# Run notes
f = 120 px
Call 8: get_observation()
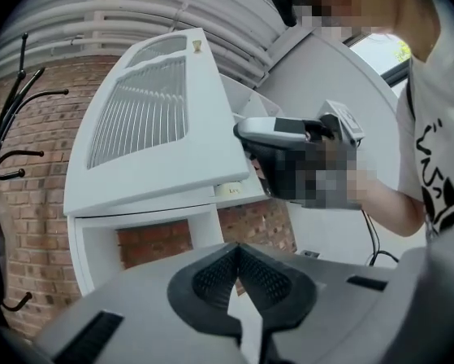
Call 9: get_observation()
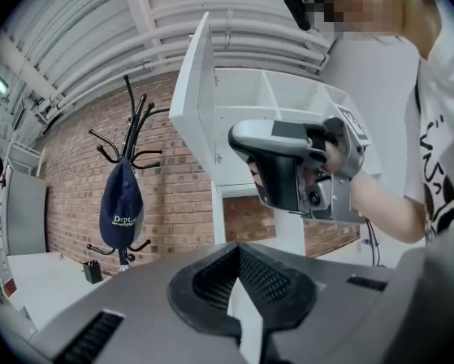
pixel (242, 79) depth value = 57 centimetres
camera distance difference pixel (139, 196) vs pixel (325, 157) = 27 centimetres
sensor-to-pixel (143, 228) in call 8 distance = 42 centimetres
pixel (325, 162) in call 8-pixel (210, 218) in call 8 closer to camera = pixel (325, 162) in call 8
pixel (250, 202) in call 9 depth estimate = 68 centimetres
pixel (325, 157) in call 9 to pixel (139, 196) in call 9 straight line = 49 centimetres
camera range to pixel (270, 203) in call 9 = 15 centimetres
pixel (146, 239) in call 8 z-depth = 41 centimetres
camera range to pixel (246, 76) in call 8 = 110 centimetres
